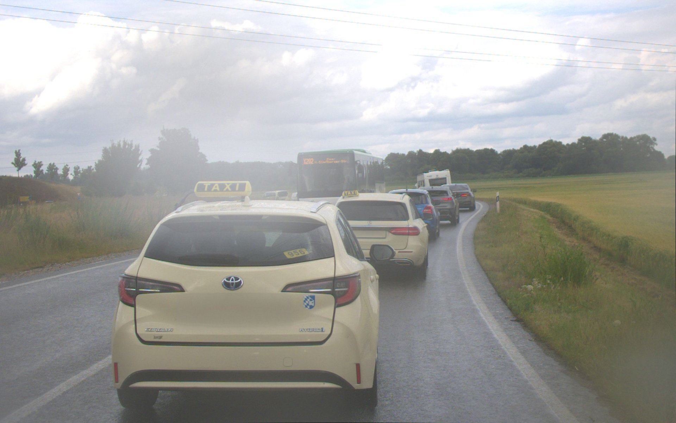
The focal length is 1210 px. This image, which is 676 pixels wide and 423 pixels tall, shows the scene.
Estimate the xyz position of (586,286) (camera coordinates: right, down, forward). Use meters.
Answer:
(3.82, 1.19, 18.35)

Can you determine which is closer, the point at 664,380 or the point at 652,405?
the point at 652,405

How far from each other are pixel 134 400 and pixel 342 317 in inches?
56.1

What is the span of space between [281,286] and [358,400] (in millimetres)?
825

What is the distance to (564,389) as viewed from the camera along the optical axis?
361 inches

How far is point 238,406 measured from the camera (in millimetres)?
7908

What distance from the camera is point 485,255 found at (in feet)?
90.6

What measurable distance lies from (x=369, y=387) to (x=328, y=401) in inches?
10.4

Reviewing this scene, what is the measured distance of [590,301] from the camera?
16.5 m

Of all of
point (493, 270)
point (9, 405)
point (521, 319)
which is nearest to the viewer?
point (9, 405)

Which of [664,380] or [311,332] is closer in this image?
[311,332]

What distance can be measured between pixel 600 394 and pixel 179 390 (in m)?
3.57

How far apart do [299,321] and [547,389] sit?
9.54 ft

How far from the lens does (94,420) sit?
753cm

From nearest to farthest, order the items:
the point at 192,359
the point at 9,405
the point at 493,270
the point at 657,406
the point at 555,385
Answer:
the point at 192,359 < the point at 657,406 < the point at 9,405 < the point at 555,385 < the point at 493,270

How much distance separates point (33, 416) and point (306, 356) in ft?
7.38

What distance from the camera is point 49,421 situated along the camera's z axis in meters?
8.02

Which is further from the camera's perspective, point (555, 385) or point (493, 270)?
point (493, 270)

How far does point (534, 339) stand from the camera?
40.4ft

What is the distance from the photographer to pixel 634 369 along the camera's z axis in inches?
364

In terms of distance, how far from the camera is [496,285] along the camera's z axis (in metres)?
19.1

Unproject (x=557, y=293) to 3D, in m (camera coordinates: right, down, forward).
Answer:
(2.98, 1.15, 16.27)

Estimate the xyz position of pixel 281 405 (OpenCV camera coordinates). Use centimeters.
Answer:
(-35, 130, 793)
